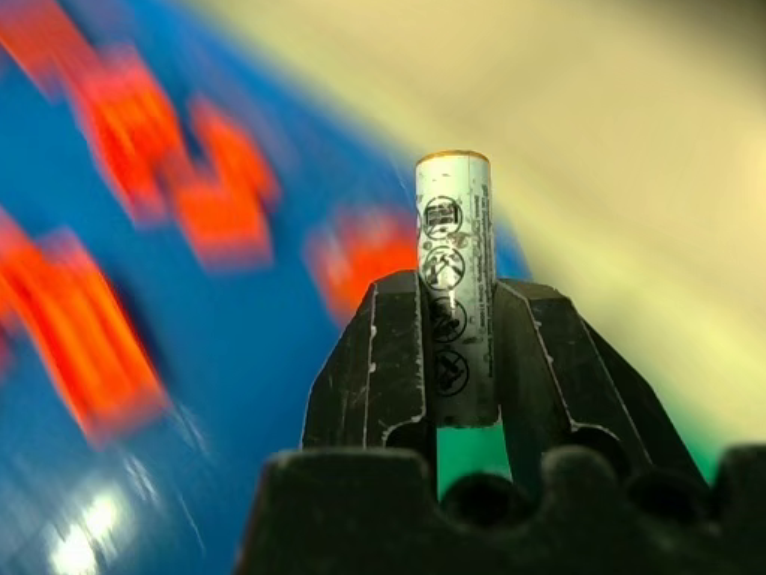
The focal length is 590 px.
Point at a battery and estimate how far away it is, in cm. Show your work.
Pixel: (454, 178)
Opposite edges: (451, 150), (464, 425)
Apparent size = sqrt((464 - 451)^2 + (425 - 150)^2) = 275 px
Physical size ≈ 5.2 cm
Distance = focal length * physical size / apparent size = 590 * 5.2 / 275 = 11.2 cm
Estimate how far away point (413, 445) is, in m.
0.064
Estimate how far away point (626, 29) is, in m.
0.332
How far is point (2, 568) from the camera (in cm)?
19.3
